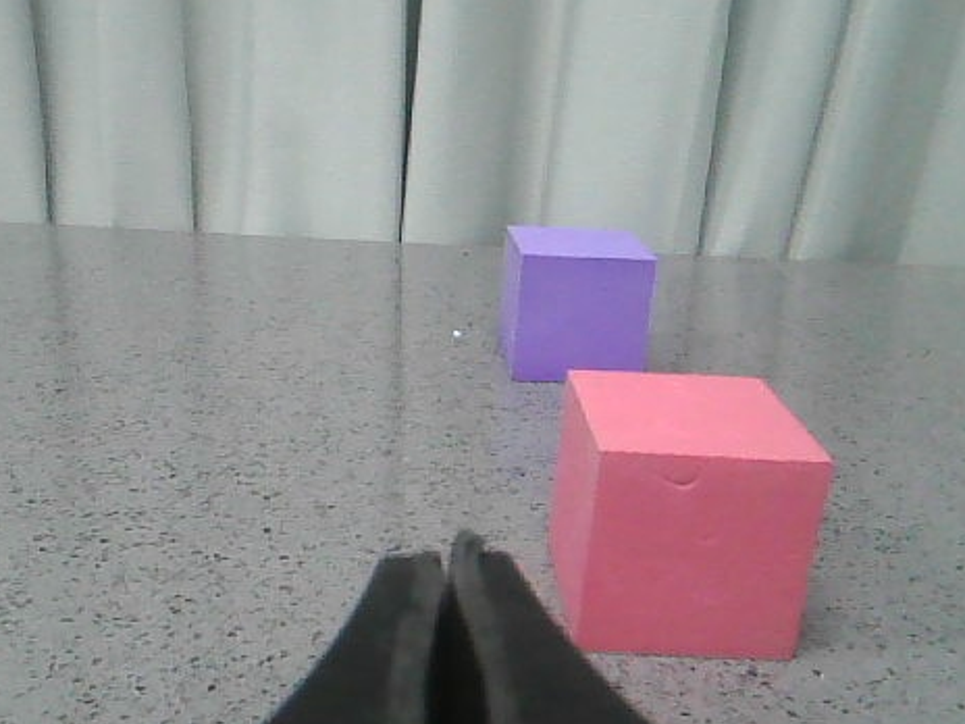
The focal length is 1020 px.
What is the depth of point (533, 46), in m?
0.689
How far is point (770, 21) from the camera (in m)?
0.680
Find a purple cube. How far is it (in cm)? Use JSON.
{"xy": [577, 296], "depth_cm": 45.6}
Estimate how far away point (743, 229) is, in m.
0.722
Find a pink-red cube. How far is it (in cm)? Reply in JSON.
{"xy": [693, 481], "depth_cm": 25.7}
